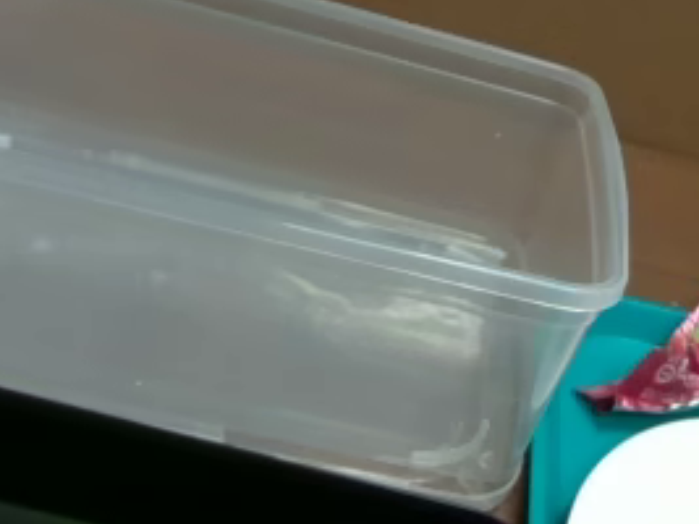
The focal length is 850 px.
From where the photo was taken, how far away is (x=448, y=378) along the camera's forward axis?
0.269 meters

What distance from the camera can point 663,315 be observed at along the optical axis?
0.393 m

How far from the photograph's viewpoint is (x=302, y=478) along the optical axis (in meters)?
0.249

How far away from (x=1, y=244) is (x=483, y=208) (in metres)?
0.223

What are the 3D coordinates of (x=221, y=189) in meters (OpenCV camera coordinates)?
(-0.061, -0.035, 0.441)

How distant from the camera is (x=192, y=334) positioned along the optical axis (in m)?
0.278

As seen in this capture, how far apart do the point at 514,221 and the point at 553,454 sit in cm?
13.3

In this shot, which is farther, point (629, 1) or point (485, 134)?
point (629, 1)

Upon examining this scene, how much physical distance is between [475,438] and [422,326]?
5.8 cm

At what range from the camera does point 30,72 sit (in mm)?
432

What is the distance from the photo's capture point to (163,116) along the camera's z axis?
432mm

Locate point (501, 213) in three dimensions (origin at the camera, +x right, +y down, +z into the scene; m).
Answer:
(0.076, -0.024, 0.419)

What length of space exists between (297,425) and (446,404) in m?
0.052

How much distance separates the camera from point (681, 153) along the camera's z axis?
593 mm

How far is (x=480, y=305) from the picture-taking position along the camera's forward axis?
244 mm

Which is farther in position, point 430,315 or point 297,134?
point 297,134

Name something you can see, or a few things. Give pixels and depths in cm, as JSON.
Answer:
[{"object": "tub", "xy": [126, 250], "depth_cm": 26.4}]

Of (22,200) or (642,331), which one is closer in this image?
(22,200)
